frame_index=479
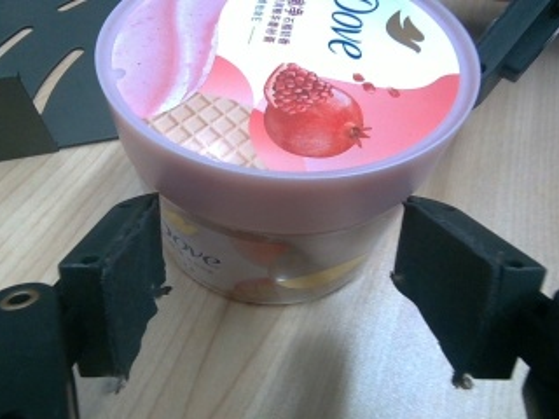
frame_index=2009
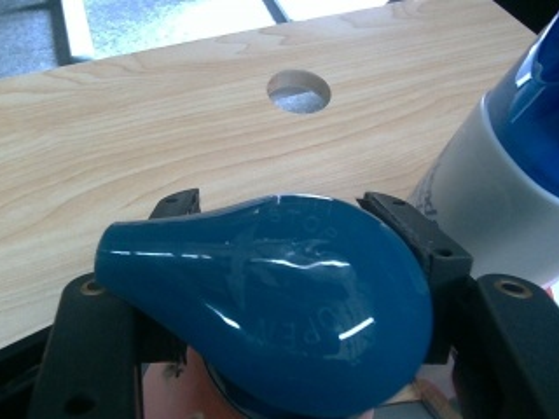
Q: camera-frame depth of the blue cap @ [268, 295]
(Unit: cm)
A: about 6.8 cm
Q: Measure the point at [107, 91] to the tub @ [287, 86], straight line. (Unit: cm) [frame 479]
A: about 4.1 cm
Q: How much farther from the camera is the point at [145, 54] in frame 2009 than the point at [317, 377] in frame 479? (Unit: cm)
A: 18.1 cm
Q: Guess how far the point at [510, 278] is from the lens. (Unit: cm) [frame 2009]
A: about 7.7 cm
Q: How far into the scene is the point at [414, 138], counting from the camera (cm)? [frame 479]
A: about 8.5 cm
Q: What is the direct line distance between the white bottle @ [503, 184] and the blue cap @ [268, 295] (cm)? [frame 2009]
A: about 5.2 cm
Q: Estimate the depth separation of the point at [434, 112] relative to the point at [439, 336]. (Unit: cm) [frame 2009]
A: about 22.1 cm
